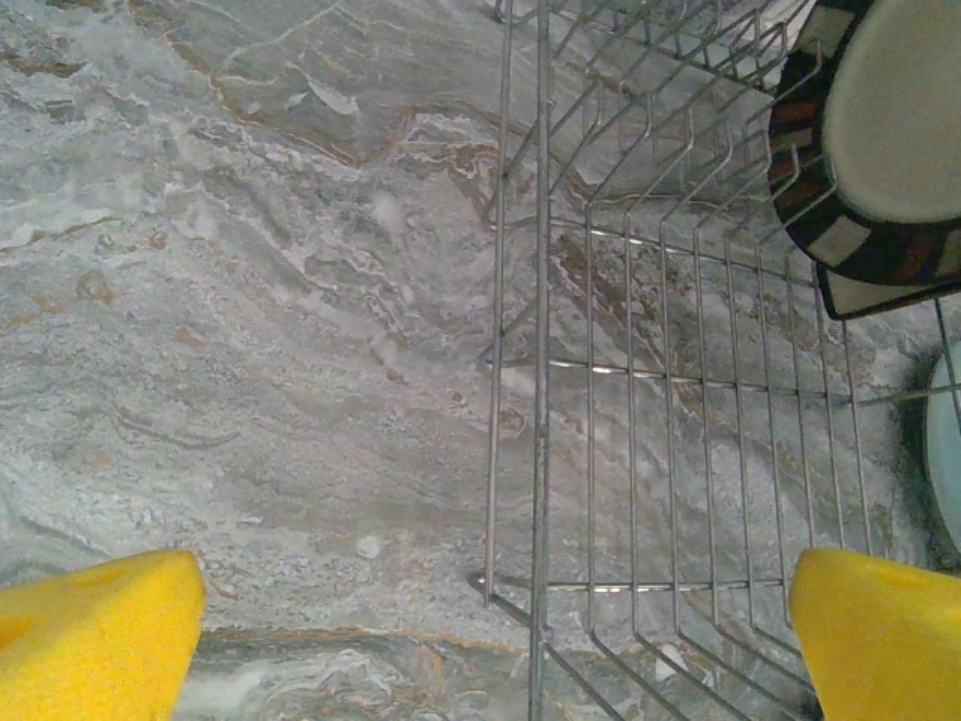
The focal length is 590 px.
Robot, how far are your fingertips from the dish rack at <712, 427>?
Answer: roughly 30.8 cm
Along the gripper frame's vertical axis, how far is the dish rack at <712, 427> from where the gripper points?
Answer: It's 12.4 cm down.
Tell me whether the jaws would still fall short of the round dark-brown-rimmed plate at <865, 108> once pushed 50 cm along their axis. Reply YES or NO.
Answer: NO
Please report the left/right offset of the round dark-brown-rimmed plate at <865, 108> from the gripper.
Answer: Roughly 19.9 cm to the right.
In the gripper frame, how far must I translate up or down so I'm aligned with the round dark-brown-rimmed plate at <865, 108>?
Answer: Target offset 5.9 cm up.
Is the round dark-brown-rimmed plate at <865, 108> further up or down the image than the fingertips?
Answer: The round dark-brown-rimmed plate at <865, 108> is further up in the image.
